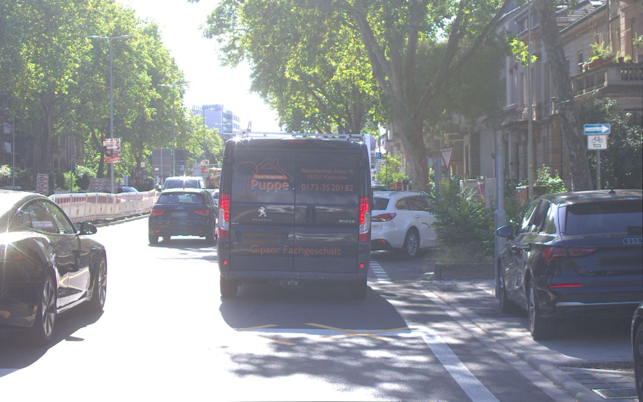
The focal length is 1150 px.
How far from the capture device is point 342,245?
14.6 metres

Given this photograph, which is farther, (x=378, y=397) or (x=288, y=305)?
(x=288, y=305)

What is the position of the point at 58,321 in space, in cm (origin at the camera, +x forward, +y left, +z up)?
(1164, 264, -125)

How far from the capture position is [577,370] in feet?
31.1

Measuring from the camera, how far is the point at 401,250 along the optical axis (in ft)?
79.9

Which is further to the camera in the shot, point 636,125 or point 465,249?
point 636,125

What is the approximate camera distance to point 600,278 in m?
10.5

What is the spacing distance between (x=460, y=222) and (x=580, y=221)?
10.3 meters

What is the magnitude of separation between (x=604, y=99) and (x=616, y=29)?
12.8 meters

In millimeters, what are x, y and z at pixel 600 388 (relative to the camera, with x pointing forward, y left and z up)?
(8587, -2105, -1426)

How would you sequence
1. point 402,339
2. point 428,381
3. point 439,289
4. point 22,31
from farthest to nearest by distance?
1. point 22,31
2. point 439,289
3. point 402,339
4. point 428,381

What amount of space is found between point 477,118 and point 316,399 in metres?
31.5

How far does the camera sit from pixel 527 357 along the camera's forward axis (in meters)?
10.4

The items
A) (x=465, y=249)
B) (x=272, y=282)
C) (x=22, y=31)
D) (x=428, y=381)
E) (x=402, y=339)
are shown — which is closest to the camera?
(x=428, y=381)

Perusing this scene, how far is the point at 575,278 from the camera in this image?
10.5 metres

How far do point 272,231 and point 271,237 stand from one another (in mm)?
169

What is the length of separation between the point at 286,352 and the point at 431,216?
14.8m

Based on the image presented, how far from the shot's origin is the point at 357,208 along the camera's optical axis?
1462 centimetres

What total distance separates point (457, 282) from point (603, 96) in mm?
25003

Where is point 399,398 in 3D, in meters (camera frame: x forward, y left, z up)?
(8.36, -0.58, -1.46)

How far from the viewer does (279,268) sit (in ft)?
48.2

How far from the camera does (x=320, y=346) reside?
11.0m

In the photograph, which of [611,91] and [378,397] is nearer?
[378,397]
